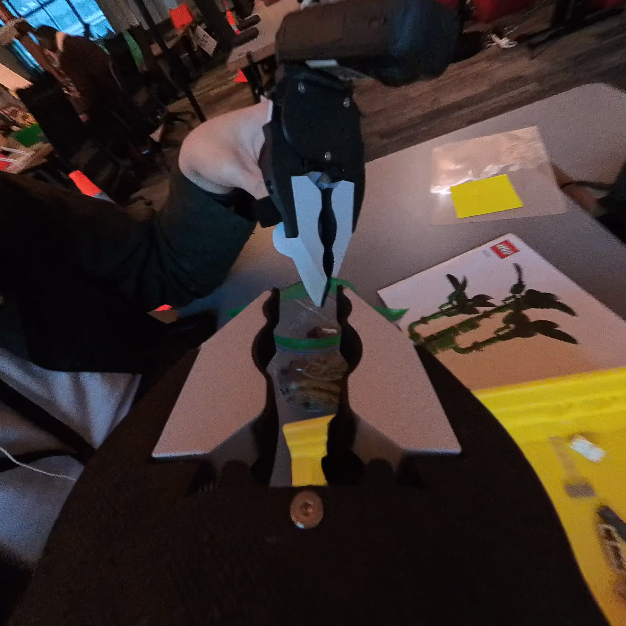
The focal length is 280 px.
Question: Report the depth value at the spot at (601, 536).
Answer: about 18.5 cm

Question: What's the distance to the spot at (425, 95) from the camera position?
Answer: about 219.6 cm

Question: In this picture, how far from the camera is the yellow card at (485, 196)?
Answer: about 40.0 cm

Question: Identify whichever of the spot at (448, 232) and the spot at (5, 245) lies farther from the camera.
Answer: the spot at (448, 232)

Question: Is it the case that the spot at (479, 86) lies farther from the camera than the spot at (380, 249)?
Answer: yes

